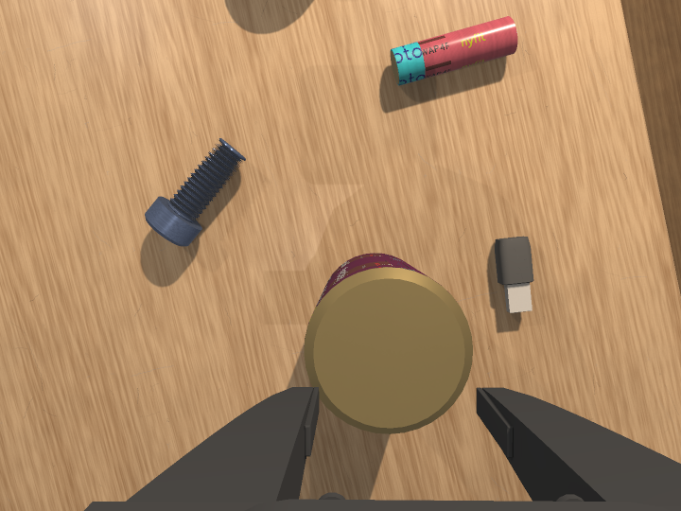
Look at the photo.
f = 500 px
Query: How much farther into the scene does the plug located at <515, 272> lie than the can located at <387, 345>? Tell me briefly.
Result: My estimate is 10.3 cm.
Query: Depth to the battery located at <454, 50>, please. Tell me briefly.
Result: It's roughly 28.5 cm from the lens.
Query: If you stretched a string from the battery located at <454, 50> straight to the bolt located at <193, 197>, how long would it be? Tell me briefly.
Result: roughly 17.1 cm
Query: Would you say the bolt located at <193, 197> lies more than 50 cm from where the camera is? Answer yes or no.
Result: no
